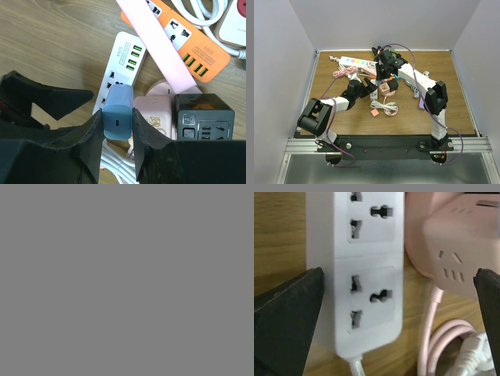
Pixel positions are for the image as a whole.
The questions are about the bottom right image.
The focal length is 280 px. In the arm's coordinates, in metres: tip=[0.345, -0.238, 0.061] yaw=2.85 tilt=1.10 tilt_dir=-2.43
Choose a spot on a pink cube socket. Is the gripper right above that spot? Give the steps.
Pink cube socket: pixel (467, 247)
Where the gripper would land: (379, 270)
Error right in the picture: about 0.040 m
Error up in the picture: about 0.012 m
Picture right, in the arm's axes = (cos(yaw), sin(yaw)) = (cos(2.85), sin(2.85)) = (-0.958, 0.287)
Picture up, in the arm's axes = (-sin(yaw), cos(yaw)) = (-0.287, -0.958)
Move = error right * picture right + error up * picture up = 0.040 * (-0.958, 0.287) + 0.012 * (-0.287, -0.958) = (-0.042, 0.000) m
New position = tip + move = (0.345, -0.238) + (-0.042, 0.000) = (0.303, -0.238) m
Length of the move = sqrt((-0.042)^2 + 0.000^2) = 0.042 m
Lined up (within 0.02 m)? 0.042 >= 0.02, so no
